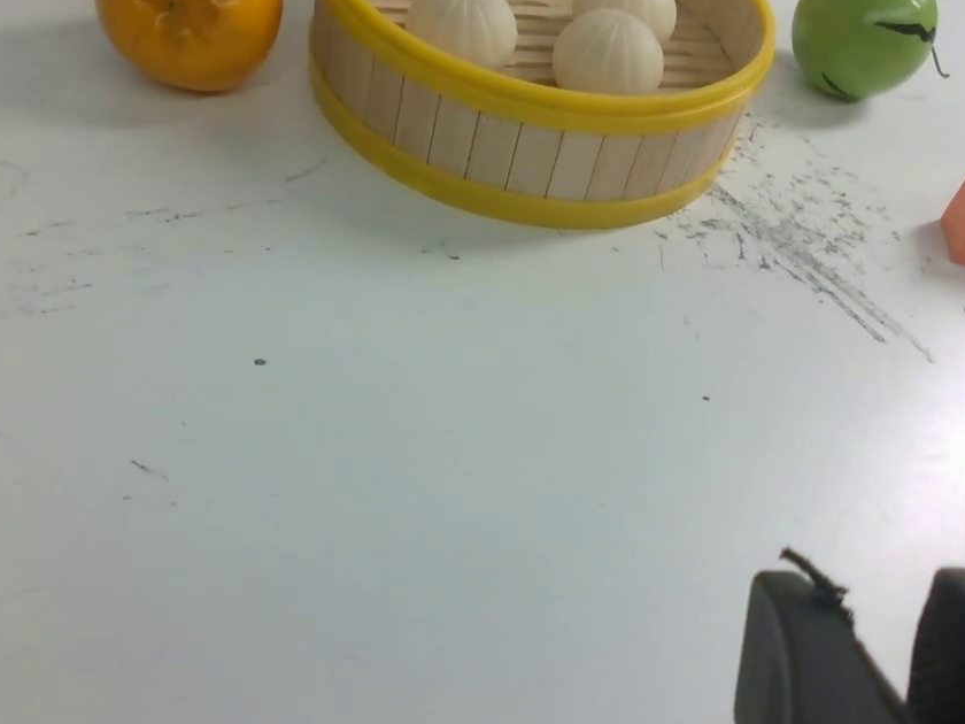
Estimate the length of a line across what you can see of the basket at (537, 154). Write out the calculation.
True size ≈ 20.1 cm
Opposite edges: (315, 94), (751, 94)
Size in pixels = 751 - 315 = 436 px
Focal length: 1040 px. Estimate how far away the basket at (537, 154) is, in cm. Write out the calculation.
Depth = focal length × true size / size in pixels = 1040 × 20.1 / 436 = 47.9 cm
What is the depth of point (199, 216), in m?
0.434
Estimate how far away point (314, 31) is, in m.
0.492
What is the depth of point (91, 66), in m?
0.488
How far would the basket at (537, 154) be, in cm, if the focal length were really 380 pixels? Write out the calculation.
Depth = focal length × true size / size in pixels = 380 × 20.1 / 436 = 17.5 cm
